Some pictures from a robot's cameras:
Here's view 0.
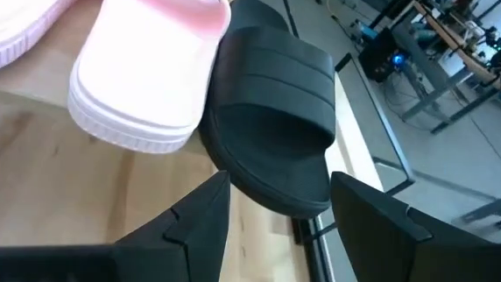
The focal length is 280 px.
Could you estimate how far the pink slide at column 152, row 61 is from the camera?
0.192 meters.
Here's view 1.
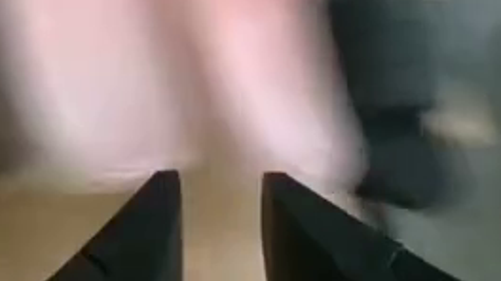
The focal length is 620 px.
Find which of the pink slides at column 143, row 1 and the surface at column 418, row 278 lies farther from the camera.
The pink slides at column 143, row 1.
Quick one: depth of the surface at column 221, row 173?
0.330 meters.
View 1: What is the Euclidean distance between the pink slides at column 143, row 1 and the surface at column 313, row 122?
0.116 meters.
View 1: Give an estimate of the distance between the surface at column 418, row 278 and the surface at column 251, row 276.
0.445 meters.
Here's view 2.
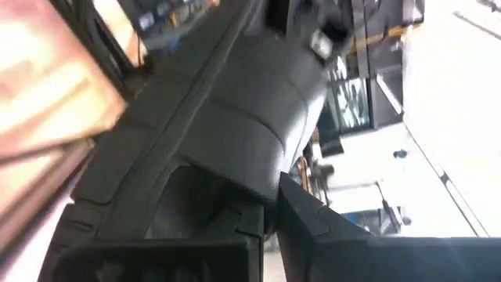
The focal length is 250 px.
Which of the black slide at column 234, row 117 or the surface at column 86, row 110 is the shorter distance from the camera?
The black slide at column 234, row 117.
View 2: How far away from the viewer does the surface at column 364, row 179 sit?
4.123 meters.
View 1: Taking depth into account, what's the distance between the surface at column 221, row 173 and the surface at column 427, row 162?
0.151 meters.
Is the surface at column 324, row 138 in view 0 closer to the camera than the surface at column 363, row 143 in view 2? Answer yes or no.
Yes.
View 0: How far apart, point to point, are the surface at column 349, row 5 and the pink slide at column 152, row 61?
4.933 meters.
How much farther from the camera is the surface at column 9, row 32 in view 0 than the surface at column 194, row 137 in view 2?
0.064 meters.
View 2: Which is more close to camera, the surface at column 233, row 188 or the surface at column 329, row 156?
The surface at column 233, row 188.
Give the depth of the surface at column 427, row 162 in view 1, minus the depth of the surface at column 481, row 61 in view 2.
-2.483 meters.
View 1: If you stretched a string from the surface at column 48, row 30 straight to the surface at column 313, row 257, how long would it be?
0.220 meters.
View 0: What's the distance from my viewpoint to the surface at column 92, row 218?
0.281 meters.
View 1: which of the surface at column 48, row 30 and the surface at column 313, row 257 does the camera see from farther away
The surface at column 48, row 30.
